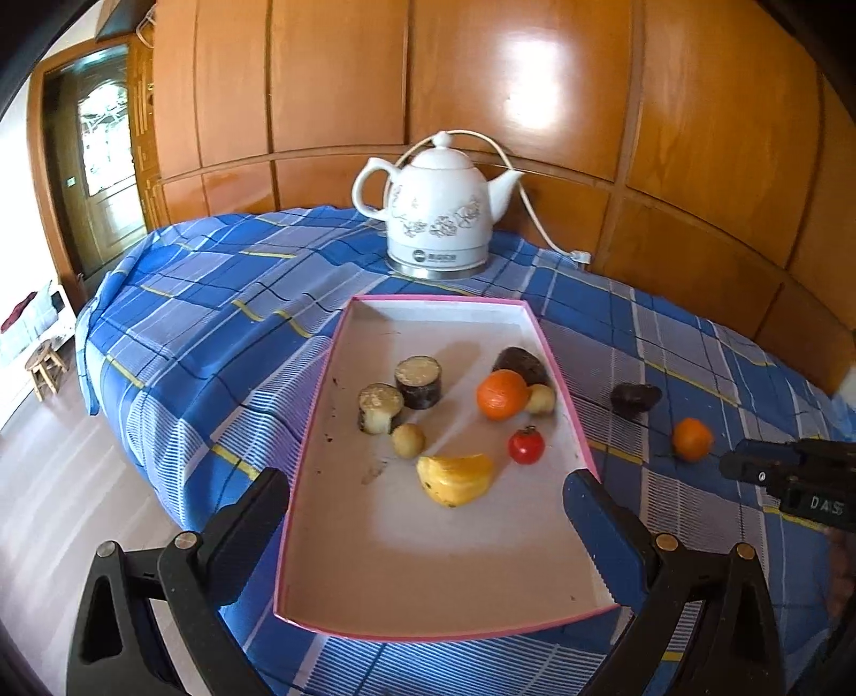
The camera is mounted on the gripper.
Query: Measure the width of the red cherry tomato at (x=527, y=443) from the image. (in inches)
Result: About 1.0 in.
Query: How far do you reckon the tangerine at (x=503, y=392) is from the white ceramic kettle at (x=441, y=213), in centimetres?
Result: About 25.5 cm.
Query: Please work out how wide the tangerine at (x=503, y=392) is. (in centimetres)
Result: About 4.0 cm.
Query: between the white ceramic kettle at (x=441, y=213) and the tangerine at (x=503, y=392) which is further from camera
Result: The white ceramic kettle.
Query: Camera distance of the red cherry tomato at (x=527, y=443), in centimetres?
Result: About 21.2 cm.
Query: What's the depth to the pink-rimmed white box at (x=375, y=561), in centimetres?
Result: About 17.2 cm.
